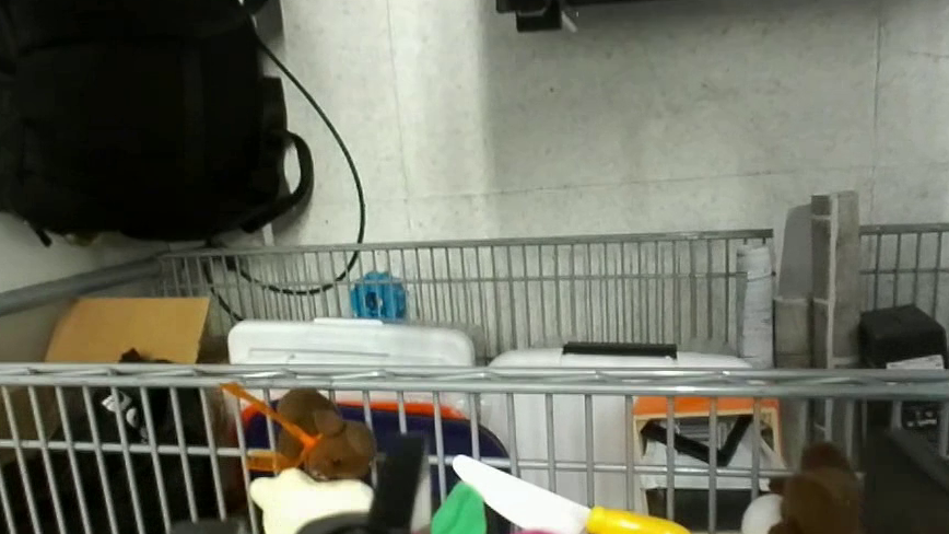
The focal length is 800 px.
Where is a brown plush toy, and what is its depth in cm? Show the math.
Pixel: (340, 452)
Endpoints: (305, 470), (338, 409)
Apparent span = √((338 - 305)² + (470 - 409)²) = 69 px
Physical span ≈ 3.6 cm
Distance = focal length × physical span / apparent span = 800 × 3.6 / 69 = 41.7 cm
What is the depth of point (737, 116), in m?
1.022
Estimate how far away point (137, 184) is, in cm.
93.3
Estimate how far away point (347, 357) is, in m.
0.891
